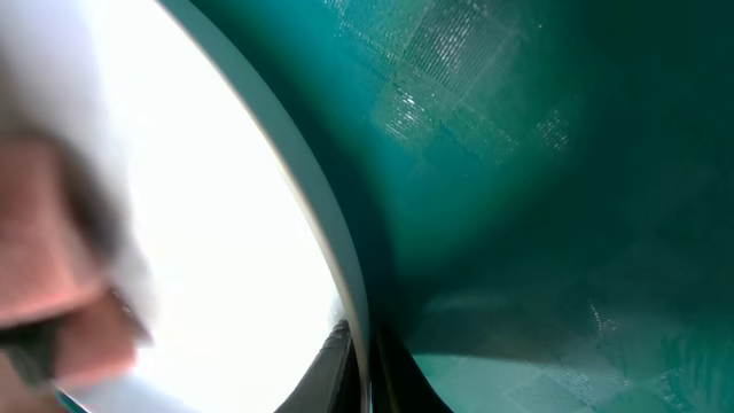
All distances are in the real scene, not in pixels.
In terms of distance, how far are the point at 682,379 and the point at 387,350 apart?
0.193ft

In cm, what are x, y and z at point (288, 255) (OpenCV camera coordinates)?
(-2.0, 1.3, 9.7)

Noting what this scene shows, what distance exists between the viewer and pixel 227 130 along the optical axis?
0.287ft

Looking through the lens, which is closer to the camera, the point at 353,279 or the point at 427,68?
the point at 427,68

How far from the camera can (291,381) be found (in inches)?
4.74

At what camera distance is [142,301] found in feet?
0.45

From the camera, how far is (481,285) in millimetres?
81

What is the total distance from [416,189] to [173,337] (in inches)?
4.56

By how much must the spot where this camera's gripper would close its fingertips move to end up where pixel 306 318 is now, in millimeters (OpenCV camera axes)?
(-16, -3, 9)

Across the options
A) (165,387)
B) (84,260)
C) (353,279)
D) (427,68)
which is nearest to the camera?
(427,68)

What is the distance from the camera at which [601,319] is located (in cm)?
7.4

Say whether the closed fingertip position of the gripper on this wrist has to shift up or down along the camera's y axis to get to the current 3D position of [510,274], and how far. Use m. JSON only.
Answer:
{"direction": "up", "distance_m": 0.020}

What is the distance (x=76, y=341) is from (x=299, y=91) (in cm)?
12.9

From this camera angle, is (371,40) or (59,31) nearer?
(371,40)

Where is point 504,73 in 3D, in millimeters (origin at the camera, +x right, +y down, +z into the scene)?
(23, -22, 61)

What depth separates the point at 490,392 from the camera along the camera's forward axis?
3.69 inches

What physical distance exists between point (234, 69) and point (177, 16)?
1.6 centimetres

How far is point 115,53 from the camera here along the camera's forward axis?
0.09 m

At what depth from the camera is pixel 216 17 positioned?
7.8 centimetres

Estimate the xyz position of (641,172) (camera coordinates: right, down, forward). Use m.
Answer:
(0.046, -0.005, 0.061)

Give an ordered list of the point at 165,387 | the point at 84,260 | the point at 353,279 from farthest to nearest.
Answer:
1. the point at 165,387
2. the point at 84,260
3. the point at 353,279

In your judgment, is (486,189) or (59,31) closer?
(486,189)

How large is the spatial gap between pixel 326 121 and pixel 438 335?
5.8 centimetres

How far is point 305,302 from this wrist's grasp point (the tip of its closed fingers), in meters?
0.02

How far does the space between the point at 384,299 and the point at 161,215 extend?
71 millimetres

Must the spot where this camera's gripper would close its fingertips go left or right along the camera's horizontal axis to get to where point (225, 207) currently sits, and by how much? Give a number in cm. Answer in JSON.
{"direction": "left", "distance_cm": 3.7}

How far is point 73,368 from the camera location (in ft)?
0.44
